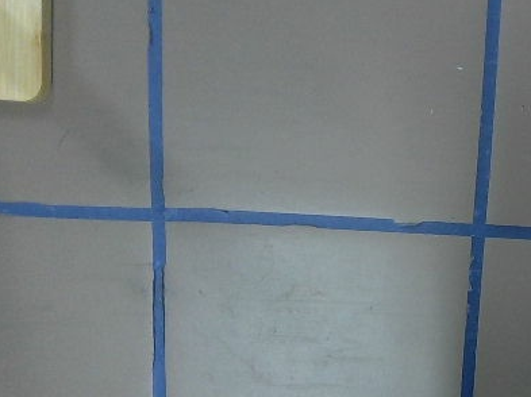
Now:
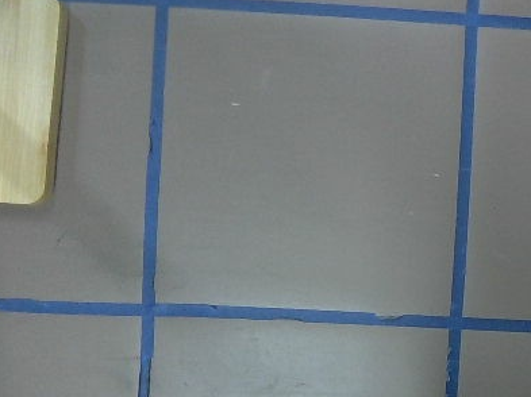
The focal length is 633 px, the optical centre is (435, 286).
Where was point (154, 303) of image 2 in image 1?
[164, 207]
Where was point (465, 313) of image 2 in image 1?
[489, 220]
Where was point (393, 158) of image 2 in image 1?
[413, 49]
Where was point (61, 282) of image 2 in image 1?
[67, 186]
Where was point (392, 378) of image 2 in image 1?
[412, 287]
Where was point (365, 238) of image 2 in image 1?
[383, 138]
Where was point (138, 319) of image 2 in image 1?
[148, 224]
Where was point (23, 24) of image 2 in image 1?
out of view
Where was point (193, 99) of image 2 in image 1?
out of view
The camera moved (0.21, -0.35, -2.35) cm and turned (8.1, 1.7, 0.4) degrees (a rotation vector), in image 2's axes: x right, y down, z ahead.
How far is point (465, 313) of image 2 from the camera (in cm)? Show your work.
Match in image 1: (489, 220)
Lens distortion: small
With the camera's turn undone = (489, 220) rotated by (-8.1, -1.7, -0.4) degrees = (470, 309)
Shift in x = 470 - 465 = 5 px, too small to triangulate
Estimated depth ≈ 50.0 cm
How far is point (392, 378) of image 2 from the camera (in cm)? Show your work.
Match in image 1: (412, 287)
Lens distortion: small
With the camera's turn undone = (412, 287) rotated by (-8.1, -1.7, -0.4) degrees = (393, 377)
Shift in x = 393 - 392 = 1 px, too small to triangulate
Estimated depth ≈ 50.0 cm
